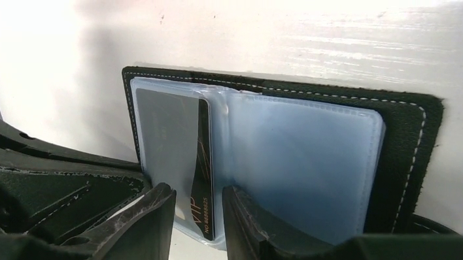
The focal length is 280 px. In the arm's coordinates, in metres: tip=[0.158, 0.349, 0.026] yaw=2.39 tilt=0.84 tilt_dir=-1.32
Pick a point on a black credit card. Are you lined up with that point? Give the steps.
Black credit card: at (167, 110)
Where the gripper would land if lowered vertically: (207, 185)
Offset right in the image ≈ -0.030 m
Offset up in the image ≈ 0.035 m
Image right, in the arm's axes = (cos(yaw), sin(yaw)) = (cos(2.39), sin(2.39)) = (-0.731, 0.683)
Image up, in the arm's axes = (-sin(yaw), cos(yaw)) = (-0.683, -0.731)
Move = offset right · image right + offset up · image up = -0.030 · (-0.731, 0.683) + 0.035 · (-0.683, -0.731) = (-0.002, -0.046) m
Target = tip + move = (0.158, 0.349) + (-0.002, -0.046) = (0.156, 0.303) m
Distance to move = √((-0.002)² + (-0.046)²) = 0.046 m
Lined up (within 0.02 m)? 0.046 ≥ 0.02, so no
